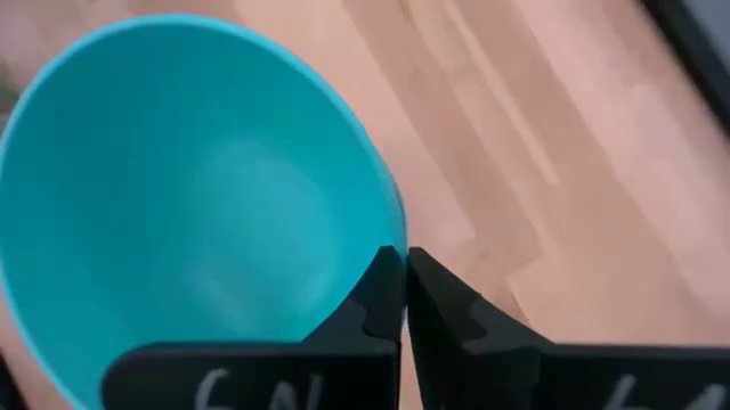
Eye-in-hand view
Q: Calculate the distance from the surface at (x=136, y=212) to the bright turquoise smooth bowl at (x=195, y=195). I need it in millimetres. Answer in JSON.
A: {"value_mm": 25}
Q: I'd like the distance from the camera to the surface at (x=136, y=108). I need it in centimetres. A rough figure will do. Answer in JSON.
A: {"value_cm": 13}
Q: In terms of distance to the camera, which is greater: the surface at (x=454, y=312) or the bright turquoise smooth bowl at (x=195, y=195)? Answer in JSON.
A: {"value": "bright turquoise smooth bowl at (x=195, y=195)"}
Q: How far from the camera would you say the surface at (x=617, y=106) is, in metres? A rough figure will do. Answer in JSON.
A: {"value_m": 0.34}
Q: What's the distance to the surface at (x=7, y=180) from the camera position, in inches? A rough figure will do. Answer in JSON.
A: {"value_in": 5}
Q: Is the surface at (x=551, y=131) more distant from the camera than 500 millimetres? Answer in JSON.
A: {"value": false}
